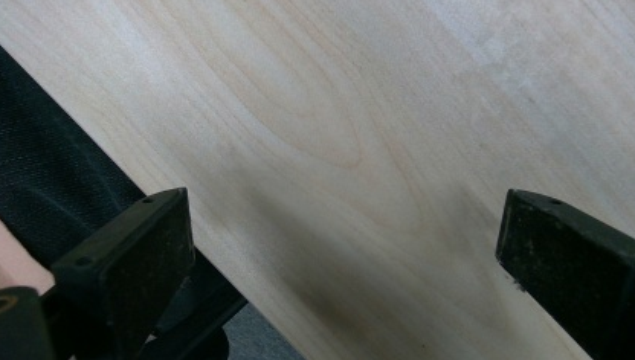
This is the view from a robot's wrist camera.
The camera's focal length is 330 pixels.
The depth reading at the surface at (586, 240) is 6.4 cm.
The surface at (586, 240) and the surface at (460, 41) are 6.6 cm apart.
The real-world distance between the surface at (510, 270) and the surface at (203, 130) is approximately 10.1 cm.
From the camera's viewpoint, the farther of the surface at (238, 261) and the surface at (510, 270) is the surface at (238, 261).
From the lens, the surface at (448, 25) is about 10.1 cm away.
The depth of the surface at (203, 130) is 11.2 cm.
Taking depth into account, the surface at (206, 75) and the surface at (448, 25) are 7.8 cm apart.
